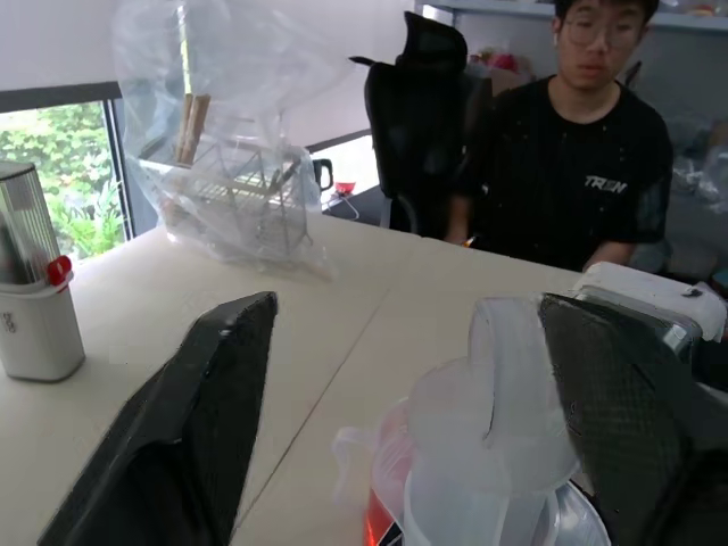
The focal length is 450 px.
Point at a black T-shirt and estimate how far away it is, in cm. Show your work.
Position in the image: (570, 172)
Opposite edges: (465, 161), (668, 187)
Span in the image = √((668 − 465)² + (187 − 161)²) = 205 px
Real span ≈ 40.1 cm
Depth = focal length × real span ÷ span in the image = 450 × 40.1 ÷ 205 = 88.0 cm
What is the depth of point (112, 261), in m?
0.599
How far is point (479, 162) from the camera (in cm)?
96.4
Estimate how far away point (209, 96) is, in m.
0.473
